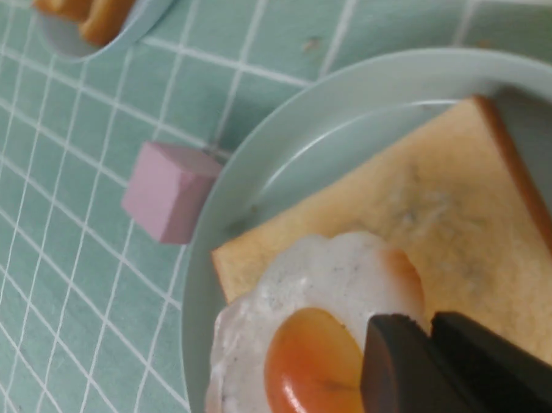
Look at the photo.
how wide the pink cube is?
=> About 35 mm.
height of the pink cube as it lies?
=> About 35 mm.
